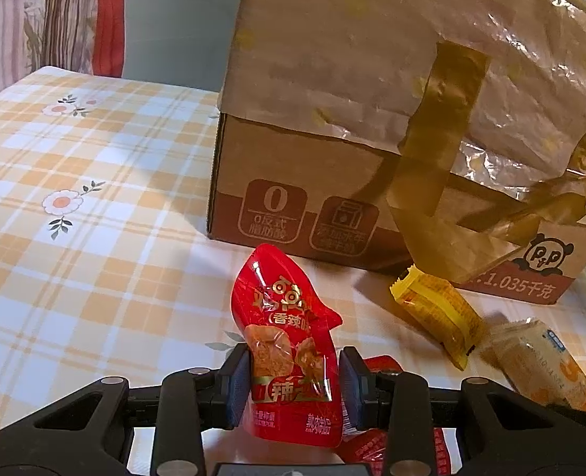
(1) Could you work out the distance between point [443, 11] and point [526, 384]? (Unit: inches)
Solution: 8.4
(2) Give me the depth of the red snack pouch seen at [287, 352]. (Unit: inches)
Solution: 5.5
